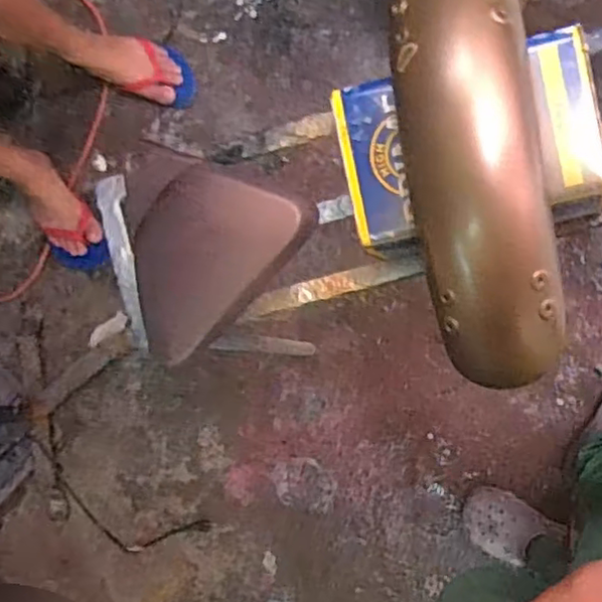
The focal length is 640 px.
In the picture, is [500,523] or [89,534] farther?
[89,534]

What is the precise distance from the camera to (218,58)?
56.44 inches

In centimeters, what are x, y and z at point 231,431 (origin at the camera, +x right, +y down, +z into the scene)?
(-13.4, 28.4, 140.7)

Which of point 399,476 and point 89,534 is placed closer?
point 399,476

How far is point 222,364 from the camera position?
141.6 cm

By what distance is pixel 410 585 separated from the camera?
122.2 cm

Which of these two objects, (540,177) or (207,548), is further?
(207,548)

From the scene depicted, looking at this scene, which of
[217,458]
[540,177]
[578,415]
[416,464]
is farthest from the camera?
[217,458]

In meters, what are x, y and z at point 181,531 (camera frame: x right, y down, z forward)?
(-0.237, 0.493, 1.404)

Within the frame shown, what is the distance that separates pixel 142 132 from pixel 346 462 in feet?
2.66

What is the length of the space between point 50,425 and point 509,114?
1.22 m

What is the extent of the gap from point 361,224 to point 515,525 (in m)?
0.78

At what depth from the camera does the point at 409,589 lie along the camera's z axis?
4.009 ft

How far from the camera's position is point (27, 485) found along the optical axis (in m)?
1.49

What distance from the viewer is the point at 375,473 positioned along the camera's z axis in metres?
1.29

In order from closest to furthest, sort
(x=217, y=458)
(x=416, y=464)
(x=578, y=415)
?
(x=578, y=415)
(x=416, y=464)
(x=217, y=458)

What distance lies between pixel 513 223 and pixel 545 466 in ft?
2.42

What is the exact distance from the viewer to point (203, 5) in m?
1.46

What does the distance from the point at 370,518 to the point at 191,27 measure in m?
1.08

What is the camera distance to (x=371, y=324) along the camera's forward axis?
1.32m

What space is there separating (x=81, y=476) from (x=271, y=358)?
47.5cm

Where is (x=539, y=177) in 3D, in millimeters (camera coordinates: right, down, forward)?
(221, -114, 564)

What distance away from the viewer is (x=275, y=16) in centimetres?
140.2
